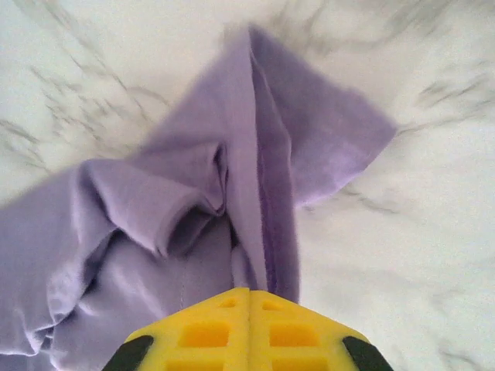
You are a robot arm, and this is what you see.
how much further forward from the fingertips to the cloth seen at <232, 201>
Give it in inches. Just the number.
3.0
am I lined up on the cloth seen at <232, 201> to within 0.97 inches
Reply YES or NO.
YES
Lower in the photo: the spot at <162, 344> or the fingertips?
the spot at <162, 344>
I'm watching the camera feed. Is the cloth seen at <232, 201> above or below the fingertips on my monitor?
above
